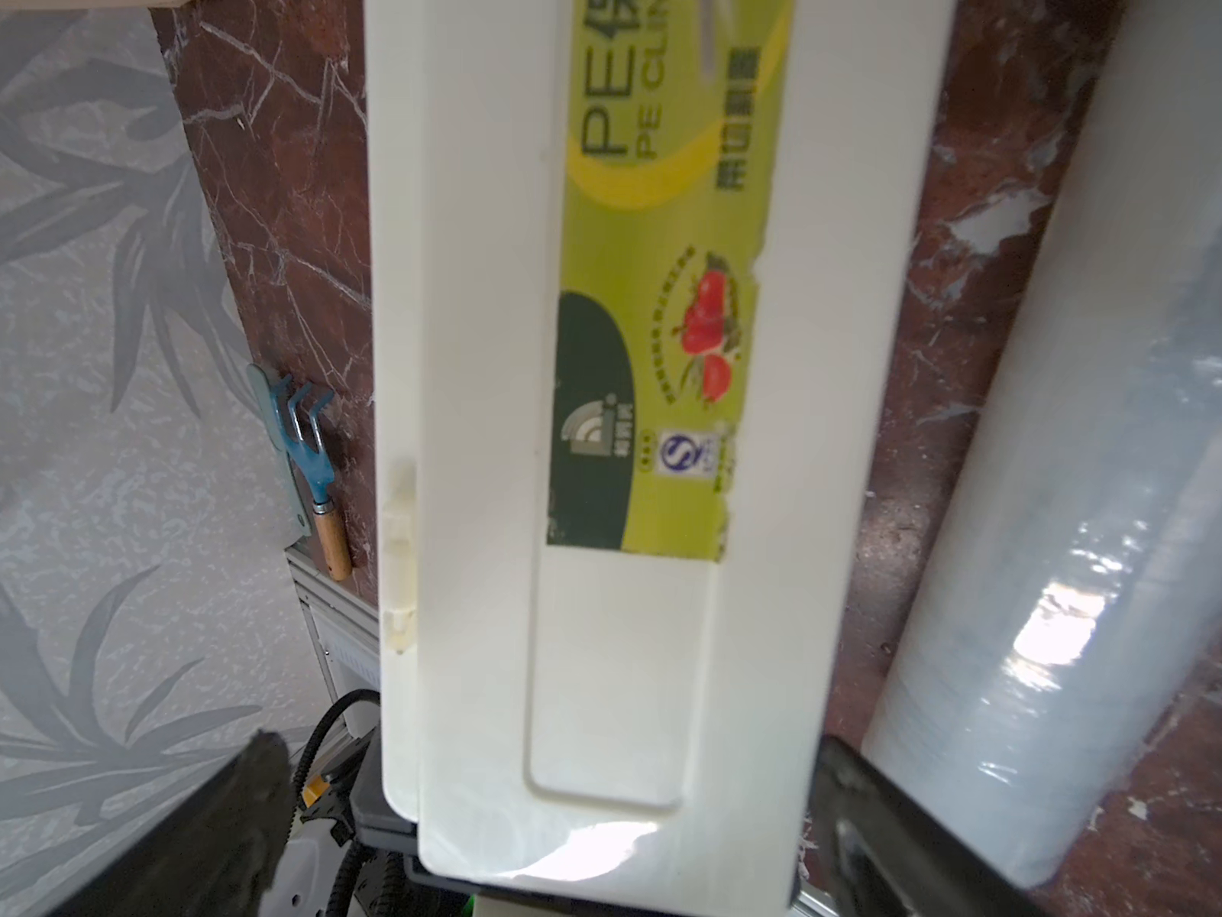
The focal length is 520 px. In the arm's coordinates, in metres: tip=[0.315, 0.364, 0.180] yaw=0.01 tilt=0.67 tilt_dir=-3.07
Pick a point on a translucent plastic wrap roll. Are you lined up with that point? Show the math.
Translucent plastic wrap roll: at (1121, 507)
Spot straight below the gripper: (568, 759)
Gap right in the image ≈ 0.076 m
Gap up in the image ≈ 0.023 m
Image right, in the arm's axes = (cos(yaw), sin(yaw)) = (cos(0.01), sin(0.01)) = (1.000, 0.010)
Image up, in the arm's axes = (-sin(yaw), cos(yaw)) = (-0.010, 1.000)
Move = gap right * image right + gap up * image up = 0.076 * (1.000, 0.010) + 0.023 * (-0.010, 1.000) = (0.076, 0.024) m
Target = tip + move = (0.315, 0.364) + (0.076, 0.024) = (0.391, 0.388) m
Distance to move = sqrt(0.076^2 + 0.024^2) = 0.080 m
Lined up (within 0.02 m)? 0.080 >= 0.02, so no
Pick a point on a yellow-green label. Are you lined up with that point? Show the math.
Yellow-green label: at (674, 65)
Spot straight below the gripper: (568, 759)
Gap right in the image ≈ -0.005 m (measured parallel to the ground, though from here the point appears right of the landing spot)
Gap up in the image ≈ 0.100 m
Image right, in the arm's axes = (cos(yaw), sin(yaw)) = (cos(0.01), sin(0.01)) = (1.000, 0.010)
Image up, in the arm's axes = (-sin(yaw), cos(yaw)) = (-0.010, 1.000)
Move = gap right * image right + gap up * image up = -0.005 * (1.000, 0.010) + 0.100 * (-0.010, 1.000) = (-0.006, 0.100) m
Target = tip + move = (0.315, 0.364) + (-0.006, 0.100) = (0.309, 0.464) m
Distance to move = sqrt((-0.006)^2 + 0.100^2) = 0.100 m
Lined up (within 0.02 m)? 0.100 >= 0.02, so no
